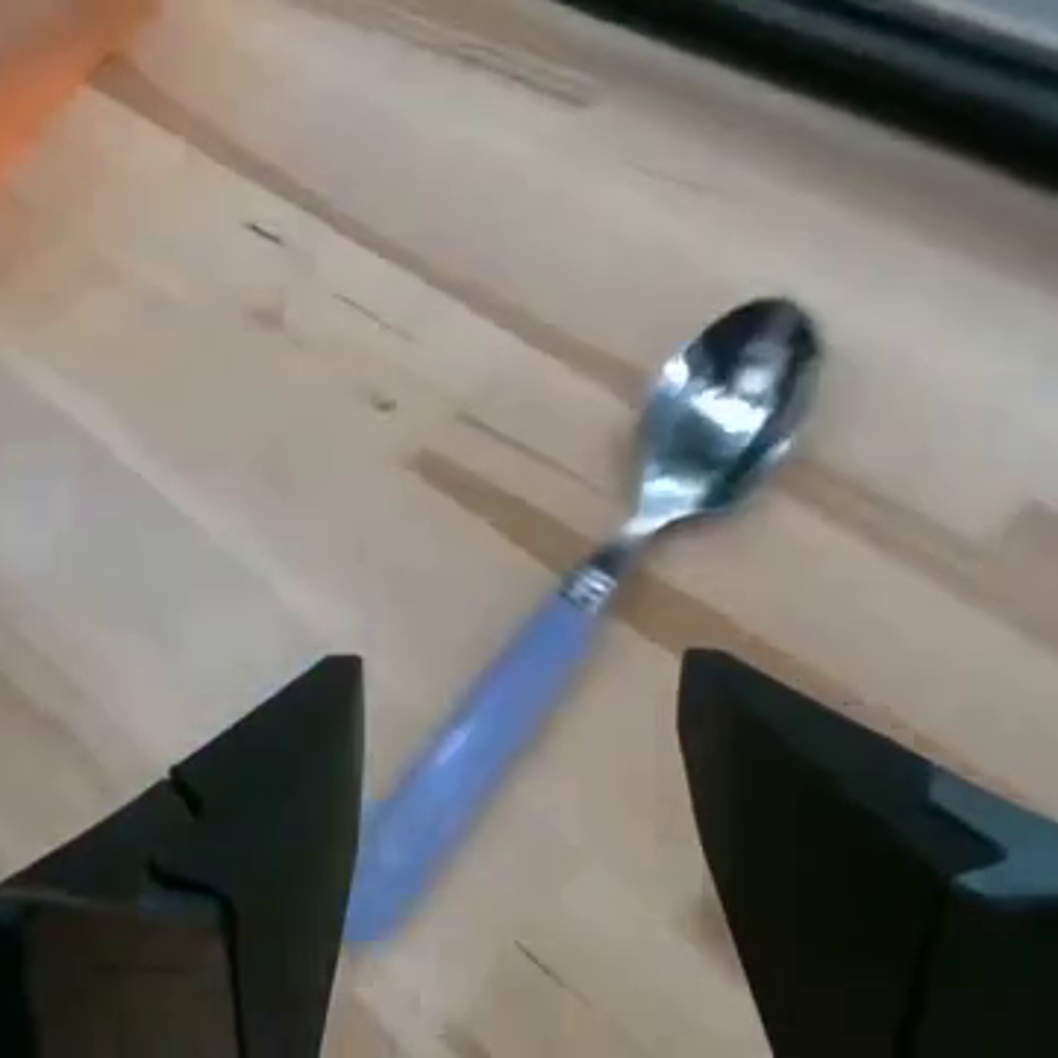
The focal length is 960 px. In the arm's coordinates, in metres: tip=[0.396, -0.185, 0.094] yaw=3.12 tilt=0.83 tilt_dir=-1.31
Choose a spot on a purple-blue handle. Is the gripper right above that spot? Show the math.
Purple-blue handle: at (415, 824)
Going straight down, the gripper lands at: (626, 811)
Error right in the picture ≈ -0.044 m
Error up in the picture ≈ -0.002 m
Picture right, in the arm's axes = (cos(yaw), sin(yaw)) = (cos(3.12), sin(3.12)) = (-1.000, 0.022)
Picture up, in the arm's axes = (-sin(yaw), cos(yaw)) = (-0.022, -1.000)
Move = error right × picture right + error up × picture up = -0.044 × (-1.000, 0.022) + (-0.002) × (-0.022, -1.000) = (0.044, 0.001) m
New position = tip + move = (0.396, -0.185) + (0.044, 0.001) = (0.440, -0.184) m
Length of the move = √(0.044² + 0.001²) = 0.044 m
Lined up (within 0.02 m)? 0.044 ≥ 0.02, so no
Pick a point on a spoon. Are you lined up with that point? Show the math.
Spoon: at (730, 395)
Going straight down, the gripper lands at: (626, 811)
Error right in the picture ≈ 0.030 m
Error up in the picture ≈ 0.085 m
Picture right, in the arm's axes = (cos(yaw), sin(yaw)) = (cos(3.12), sin(3.12)) = (-1.000, 0.022)
Picture up, in the arm's axes = (-sin(yaw), cos(yaw)) = (-0.022, -1.000)
Move = error right × picture right + error up × picture up = 0.030 × (-1.000, 0.022) + 0.085 × (-0.022, -1.000) = (-0.032, -0.084) m
New position = tip + move = (0.396, -0.185) + (-0.032, -0.084) = (0.364, -0.269) m
Length of the move = √((-0.032)² + (-0.084)²) = 0.090 m
Lined up (within 0.02 m)? 0.090 ≥ 0.02, so no
